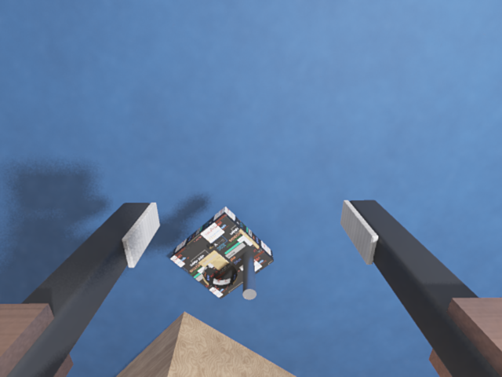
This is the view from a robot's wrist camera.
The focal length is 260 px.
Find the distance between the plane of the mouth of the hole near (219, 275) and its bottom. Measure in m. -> 0.016
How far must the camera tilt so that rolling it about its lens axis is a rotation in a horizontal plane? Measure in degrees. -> 23
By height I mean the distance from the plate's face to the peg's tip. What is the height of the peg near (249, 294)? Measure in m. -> 0.063
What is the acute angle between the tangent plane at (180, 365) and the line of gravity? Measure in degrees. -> 0
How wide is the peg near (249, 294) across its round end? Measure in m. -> 0.014
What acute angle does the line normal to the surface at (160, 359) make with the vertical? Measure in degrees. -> 90
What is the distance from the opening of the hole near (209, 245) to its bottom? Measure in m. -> 0.004
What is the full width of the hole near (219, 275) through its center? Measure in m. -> 0.045
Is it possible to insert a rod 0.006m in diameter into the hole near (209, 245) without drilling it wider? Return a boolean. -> true
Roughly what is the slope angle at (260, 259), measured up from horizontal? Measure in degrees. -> 0
